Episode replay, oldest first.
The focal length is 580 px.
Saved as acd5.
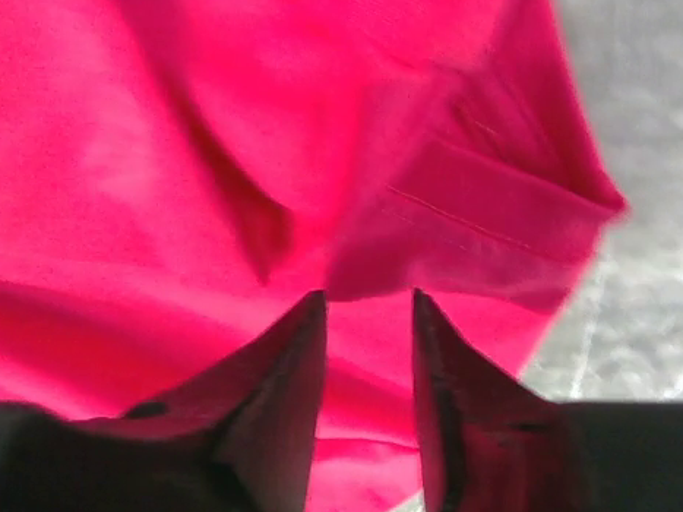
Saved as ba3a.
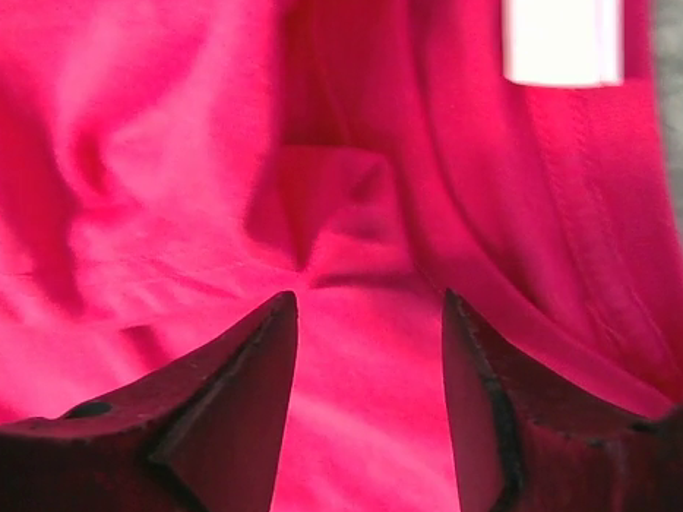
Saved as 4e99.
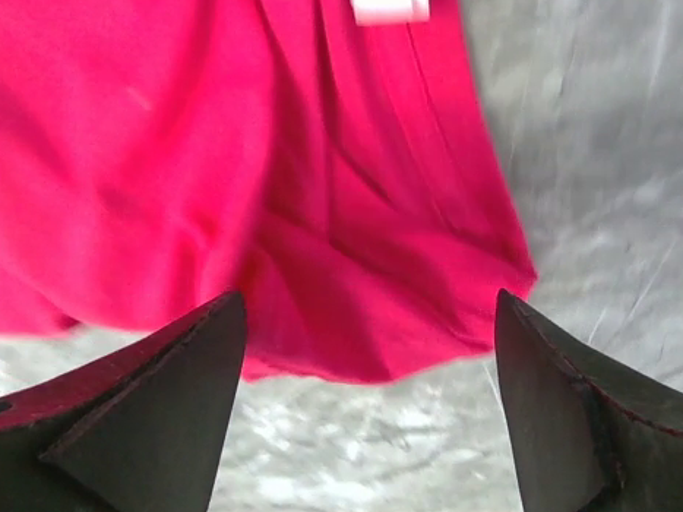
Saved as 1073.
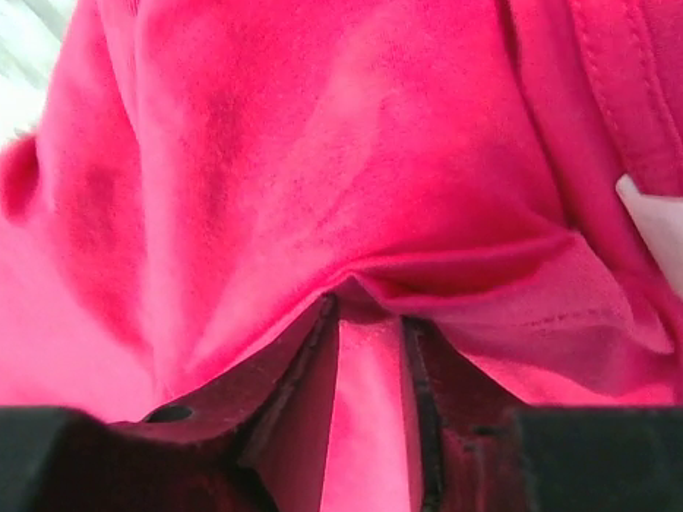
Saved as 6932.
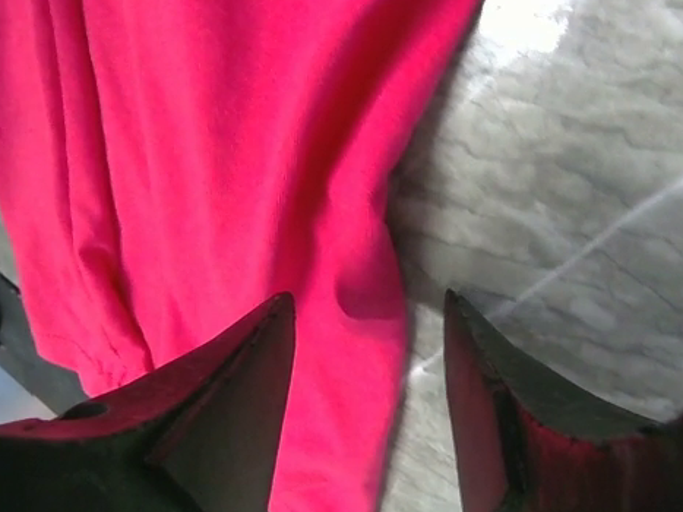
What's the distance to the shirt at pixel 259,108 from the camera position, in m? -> 0.134 m
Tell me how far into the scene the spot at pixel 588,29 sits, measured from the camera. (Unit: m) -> 0.096 m
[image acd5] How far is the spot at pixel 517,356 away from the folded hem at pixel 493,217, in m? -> 0.054 m
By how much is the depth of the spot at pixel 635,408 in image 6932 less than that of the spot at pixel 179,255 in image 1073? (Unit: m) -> 0.023 m
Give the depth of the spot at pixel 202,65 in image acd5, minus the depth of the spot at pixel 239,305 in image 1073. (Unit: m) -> -0.039 m
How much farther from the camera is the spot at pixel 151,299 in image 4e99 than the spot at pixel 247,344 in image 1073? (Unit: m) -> 0.033 m
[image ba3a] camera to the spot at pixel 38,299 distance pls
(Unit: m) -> 0.193 m
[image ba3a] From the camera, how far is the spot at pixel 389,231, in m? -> 0.152 m
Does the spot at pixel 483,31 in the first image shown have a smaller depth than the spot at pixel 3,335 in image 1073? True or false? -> true
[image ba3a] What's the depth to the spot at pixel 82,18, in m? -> 0.155 m
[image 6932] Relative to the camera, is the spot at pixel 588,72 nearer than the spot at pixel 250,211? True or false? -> true
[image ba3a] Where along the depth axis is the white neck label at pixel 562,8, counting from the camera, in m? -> 0.104 m
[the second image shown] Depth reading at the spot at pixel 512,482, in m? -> 0.061 m
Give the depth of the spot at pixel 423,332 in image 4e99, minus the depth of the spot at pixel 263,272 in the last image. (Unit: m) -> 0.042 m
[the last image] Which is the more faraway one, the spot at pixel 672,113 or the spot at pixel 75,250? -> the spot at pixel 75,250
